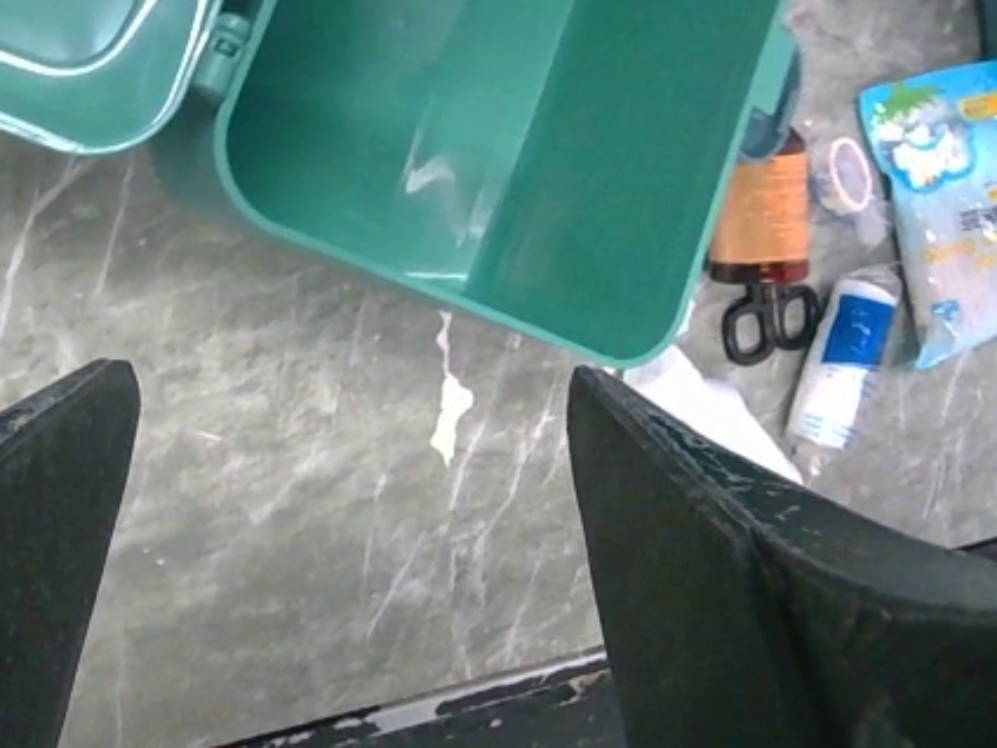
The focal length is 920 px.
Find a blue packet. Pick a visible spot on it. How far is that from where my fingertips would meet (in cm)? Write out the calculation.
Where the fingertips would meet: at (393, 388), depth ≈ 14.9 cm
Blue packet: at (934, 125), depth ≈ 48.1 cm
Forward = object depth - fingertip depth = 48.1 - 14.9 = 33.2 cm
Right of the fingertips ≈ 28.8 cm
Down from the fingertips ≈ -9.6 cm
Straight-line distance = √(forward² + right² + down²) = √(33.2² + 28.8² + (-9.6)²) = 45.0 cm
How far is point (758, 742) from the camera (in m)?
0.074
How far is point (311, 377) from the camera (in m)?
0.371
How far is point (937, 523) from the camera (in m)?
0.536
